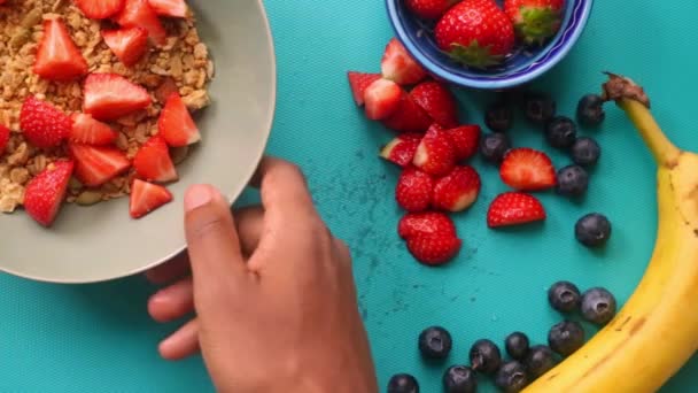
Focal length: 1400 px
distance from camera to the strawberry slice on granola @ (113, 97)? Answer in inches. 26.3 in, roughly.
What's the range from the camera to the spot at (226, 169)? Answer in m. That's 0.683 m.
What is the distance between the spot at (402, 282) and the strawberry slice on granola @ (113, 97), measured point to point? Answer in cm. Just about 18.9 cm.
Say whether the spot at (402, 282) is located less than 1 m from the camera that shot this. yes
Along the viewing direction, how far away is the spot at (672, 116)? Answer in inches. Roughly 30.1 in.
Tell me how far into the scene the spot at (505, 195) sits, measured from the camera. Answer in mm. The depth is 746 mm.
